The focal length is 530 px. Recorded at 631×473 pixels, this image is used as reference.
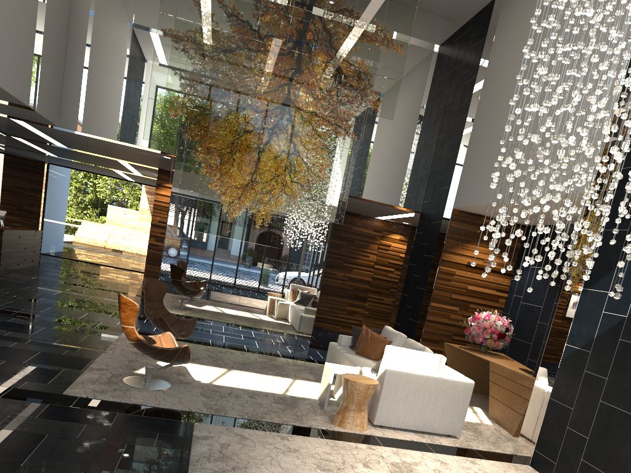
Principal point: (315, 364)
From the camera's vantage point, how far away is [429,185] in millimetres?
9397

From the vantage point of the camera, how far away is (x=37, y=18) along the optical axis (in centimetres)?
680

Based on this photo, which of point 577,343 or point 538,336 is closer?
point 577,343

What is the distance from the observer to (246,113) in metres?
7.88

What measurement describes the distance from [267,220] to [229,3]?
3.01 metres

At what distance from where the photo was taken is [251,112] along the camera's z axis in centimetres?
789

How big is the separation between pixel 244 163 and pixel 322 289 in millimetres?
4892

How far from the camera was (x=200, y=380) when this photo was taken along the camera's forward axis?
241 inches

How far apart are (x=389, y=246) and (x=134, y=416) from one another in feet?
30.4

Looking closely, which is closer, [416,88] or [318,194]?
[318,194]

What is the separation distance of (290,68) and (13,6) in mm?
3562

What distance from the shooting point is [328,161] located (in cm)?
825

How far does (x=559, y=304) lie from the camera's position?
544 centimetres

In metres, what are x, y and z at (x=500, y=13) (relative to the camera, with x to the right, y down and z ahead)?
(2.70, -5.11, 7.75)

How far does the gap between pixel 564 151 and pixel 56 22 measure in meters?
7.49

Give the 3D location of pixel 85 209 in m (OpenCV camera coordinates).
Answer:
(-7.33, -4.94, 16.92)

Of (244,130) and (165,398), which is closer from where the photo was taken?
(165,398)

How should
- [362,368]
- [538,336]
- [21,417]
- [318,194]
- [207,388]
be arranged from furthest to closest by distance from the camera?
[318,194], [538,336], [362,368], [207,388], [21,417]

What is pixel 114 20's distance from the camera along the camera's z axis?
8.10m

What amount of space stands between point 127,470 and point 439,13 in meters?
9.02

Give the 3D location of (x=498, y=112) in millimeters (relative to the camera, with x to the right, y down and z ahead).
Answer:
(2529, -3486, 7355)

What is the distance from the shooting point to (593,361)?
4.83 meters

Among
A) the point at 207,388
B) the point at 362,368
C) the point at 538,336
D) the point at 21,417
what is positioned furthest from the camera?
the point at 538,336
